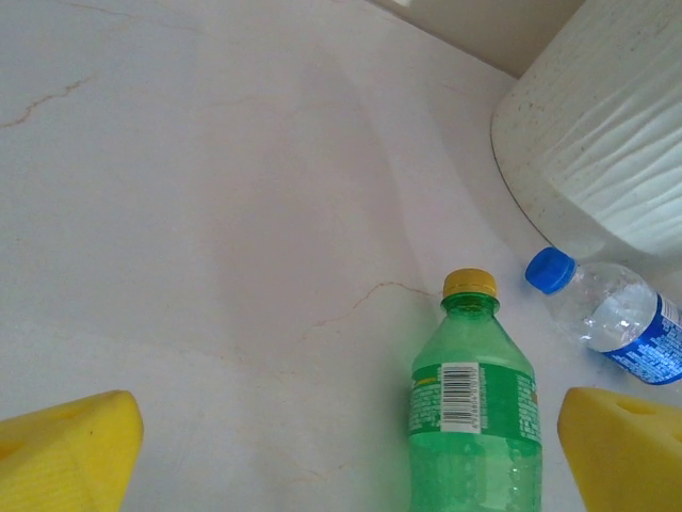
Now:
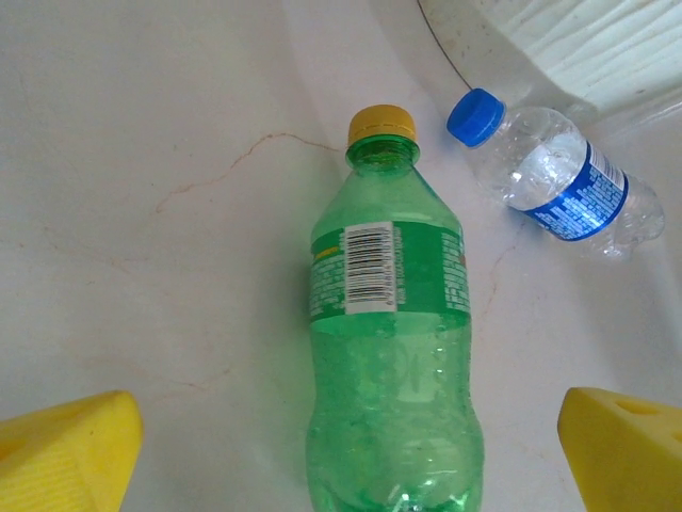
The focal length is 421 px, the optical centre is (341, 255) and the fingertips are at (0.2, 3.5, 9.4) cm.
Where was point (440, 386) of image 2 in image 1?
[514, 501]
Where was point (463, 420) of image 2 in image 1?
out of view
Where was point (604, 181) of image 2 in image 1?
[678, 332]
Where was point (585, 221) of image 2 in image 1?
[664, 367]
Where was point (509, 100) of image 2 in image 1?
[585, 253]
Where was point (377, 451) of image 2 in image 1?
out of view
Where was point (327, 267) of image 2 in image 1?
[427, 392]
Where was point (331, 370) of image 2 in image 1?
[426, 475]
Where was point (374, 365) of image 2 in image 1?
[461, 475]
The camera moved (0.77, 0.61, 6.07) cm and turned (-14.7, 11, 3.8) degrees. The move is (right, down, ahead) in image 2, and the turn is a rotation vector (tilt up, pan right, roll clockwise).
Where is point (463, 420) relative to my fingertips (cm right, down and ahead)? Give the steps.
Same point in image 1: out of view, so can't triangulate
Depth ≈ 13.5 cm
Right of the camera = (x − centre x) × depth / focal length = (463 − 341) × 13.5 / 421 = 3.9 cm
Down from the camera = (y − centre y) × depth / focal length = (420 − 255) × 13.5 / 421 = 5.3 cm
From the fingertips = (right, down, depth) − fingertips = (3.9, 5.3, 13.5) − (0.2, 3.5, 9.4) = (3.7, 1.8, 4.1) cm
Would the fingertips close on that exact spot? no
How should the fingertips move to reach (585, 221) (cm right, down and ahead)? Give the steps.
Same point in image 1: (664, 367)
Lens distortion: small
Corrected for the turn = (664, 367) rotated by (14.7, -11, -3.8) degrees = (547, 234)
Shift in x = 547 − 585 = -38 px
Pixels from centre = 547 − 341 = 206 px
Depth = (focal length × move right − pixels from centre × move ahead) / shift = (421 × 0.77 − 206 × 6.07) / (-38) = (324.17 − 1250.42) / (-38) = -926.25 / (-38) = 24.4 cm
Right of the camera ≈ 14.3 cm
Down from the camera ≈ -2.0 cm
From the fingertips = (right, down, depth) − fingertips = (14.3, -2.0, 24.4) − (0.2, 3.5, 9.4) = (14.1, -5.5, 15.0) cm
Would the fingertips close on that exact spot? no
